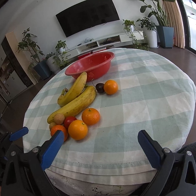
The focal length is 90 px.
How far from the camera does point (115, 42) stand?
5.722 ft

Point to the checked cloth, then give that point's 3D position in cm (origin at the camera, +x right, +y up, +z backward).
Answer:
(153,96), at (12.5, 0.5, -18.5)

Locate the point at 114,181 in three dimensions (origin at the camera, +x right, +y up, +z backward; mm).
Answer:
(23, -118, -90)

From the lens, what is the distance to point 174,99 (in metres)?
0.155

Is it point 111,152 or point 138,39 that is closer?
point 111,152

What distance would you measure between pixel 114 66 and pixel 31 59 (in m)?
3.004

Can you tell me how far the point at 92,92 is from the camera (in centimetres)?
23.1

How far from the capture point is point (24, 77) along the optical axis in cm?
246.3

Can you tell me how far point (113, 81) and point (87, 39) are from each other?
220.4 centimetres

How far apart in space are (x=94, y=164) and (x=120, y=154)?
0.150ft

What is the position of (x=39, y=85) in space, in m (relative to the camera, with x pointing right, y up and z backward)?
(-1.719, 0.388, -2.306)

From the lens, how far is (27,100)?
6.456 feet

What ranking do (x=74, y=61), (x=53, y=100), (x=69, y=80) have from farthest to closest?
(x=74, y=61) → (x=69, y=80) → (x=53, y=100)

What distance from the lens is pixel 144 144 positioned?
80 mm

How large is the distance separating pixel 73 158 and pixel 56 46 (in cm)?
242.8

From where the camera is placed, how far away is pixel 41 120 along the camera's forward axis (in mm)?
265

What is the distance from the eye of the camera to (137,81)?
0.239 metres

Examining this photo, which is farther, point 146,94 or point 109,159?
point 146,94
